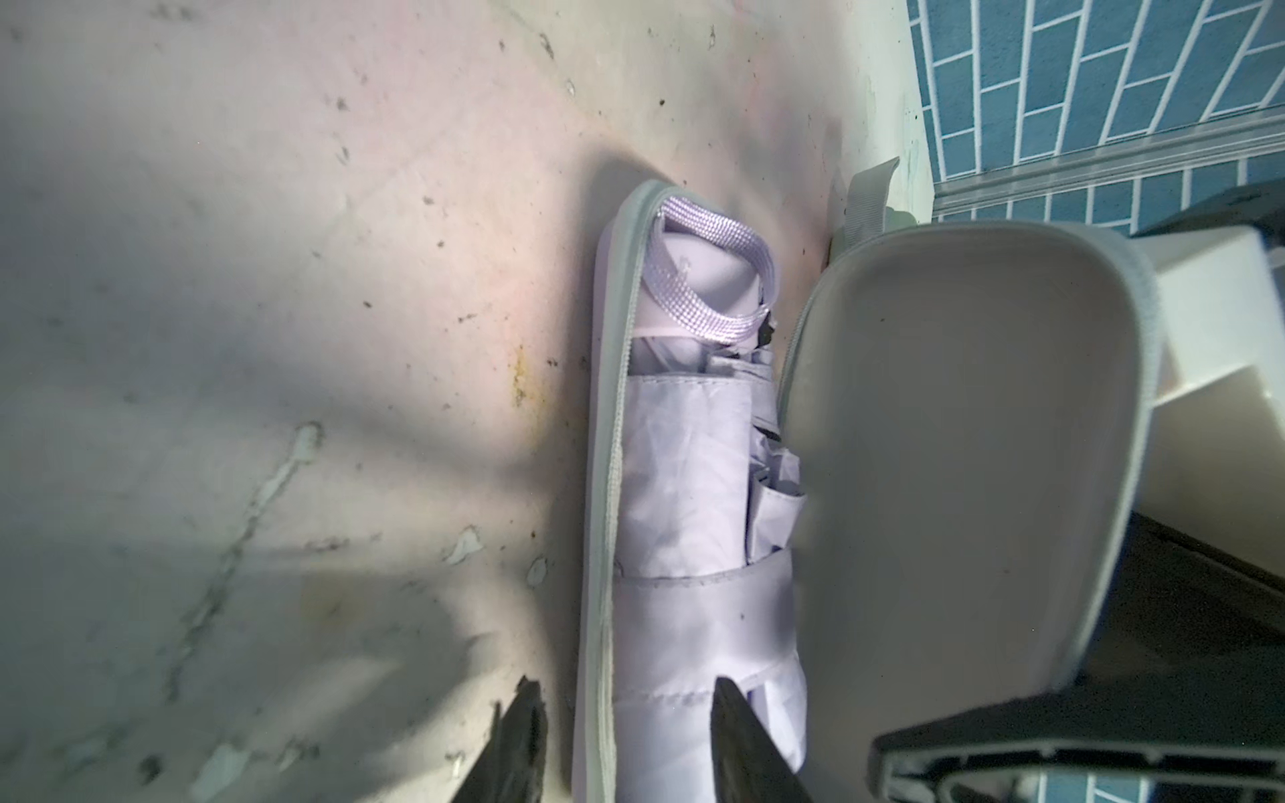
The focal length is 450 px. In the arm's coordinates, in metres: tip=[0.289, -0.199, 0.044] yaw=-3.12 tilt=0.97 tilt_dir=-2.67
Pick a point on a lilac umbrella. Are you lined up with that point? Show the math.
Lilac umbrella: at (695, 486)
Going straight down, the gripper lands at: (533, 637)
Gap right in the image ~ 0.029 m
Gap up in the image ~ 0.034 m
Image right, in the arm's axes = (cos(yaw), sin(yaw)) = (cos(-3.12), sin(-3.12)) = (-1.000, -0.022)
Image up, in the arm's axes = (-sin(yaw), cos(yaw)) = (0.022, -1.000)
Move = gap right * image right + gap up * image up = 0.029 * (-1.000, -0.022) + 0.034 * (0.022, -1.000) = (-0.028, -0.035) m
New position = tip + move = (0.289, -0.199) + (-0.028, -0.035) = (0.261, -0.234) m
Distance to move = sqrt((-0.028)**2 + (-0.035)**2) = 0.045 m
Lined up (within 0.02 m)? 0.045 >= 0.02, so no
